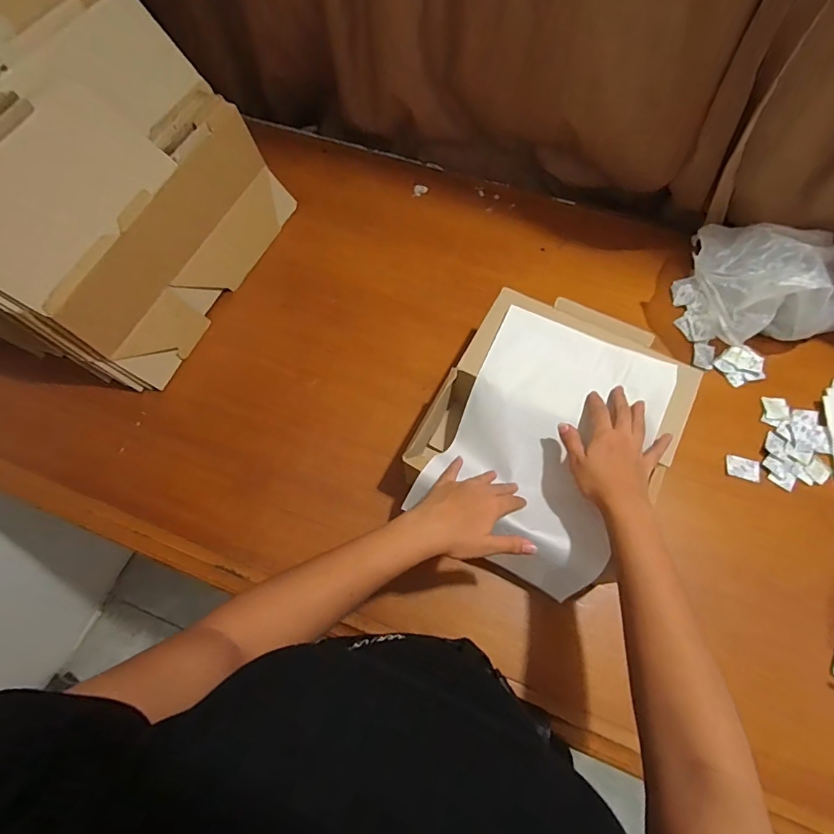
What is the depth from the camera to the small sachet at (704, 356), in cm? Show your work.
Edge pixels: (704, 342), (704, 370)
True size across the line of sight ≈ 4.1 cm
Apparent size = 370 - 342 = 28 px
Focal length ≈ 460 px
Depth = focal length × true size / apparent size = 460 × 4.1 / 28 = 67.4 cm
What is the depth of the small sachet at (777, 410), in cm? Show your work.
Edge pixels: (762, 408), (790, 408)
True size across the line of sight ≈ 3.7 cm
Apparent size = 790 - 762 = 28 px
Depth = focal length × true size / apparent size = 460 × 3.7 / 28 = 60.8 cm
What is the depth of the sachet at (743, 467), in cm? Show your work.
Edge pixels: (724, 463), (761, 473)
True size across the line of sight ≈ 5.0 cm
Apparent size = √((761 - 724)² + (473 - 463)²) = 38 px
Depth = focal length × true size / apparent size = 460 × 5.0 / 38 = 60.5 cm
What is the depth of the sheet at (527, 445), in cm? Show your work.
Edge pixels: (610, 344), (491, 562)
True size across the line of sight ≈ 30.1 cm
Apparent size = √((610 - 491)² + (562 - 344)²) = 248 px
Depth = focal length × true size / apparent size = 460 × 30.1 / 248 = 55.8 cm
